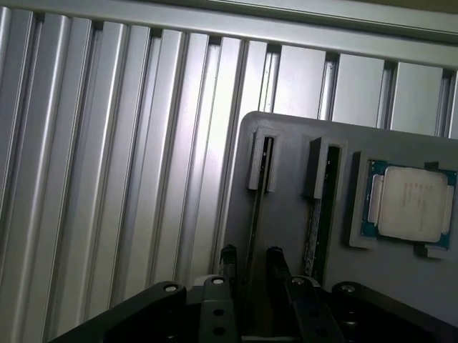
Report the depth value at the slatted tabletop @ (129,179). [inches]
The slatted tabletop @ (129,179) sits about 7.3 inches away.
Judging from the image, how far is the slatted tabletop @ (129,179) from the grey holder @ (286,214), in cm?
Around 10.5 centimetres.
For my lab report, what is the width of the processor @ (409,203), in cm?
The processor @ (409,203): about 5.1 centimetres.
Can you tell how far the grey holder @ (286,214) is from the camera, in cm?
Its depth is about 17.7 centimetres.
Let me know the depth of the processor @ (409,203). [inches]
6.4 inches.
